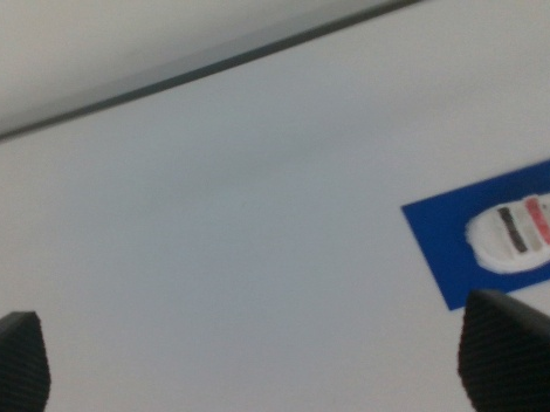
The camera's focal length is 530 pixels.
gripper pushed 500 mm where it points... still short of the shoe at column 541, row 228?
no
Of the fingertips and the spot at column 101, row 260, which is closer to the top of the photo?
the spot at column 101, row 260
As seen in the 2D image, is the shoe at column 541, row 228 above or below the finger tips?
above
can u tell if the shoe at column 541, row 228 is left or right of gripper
right
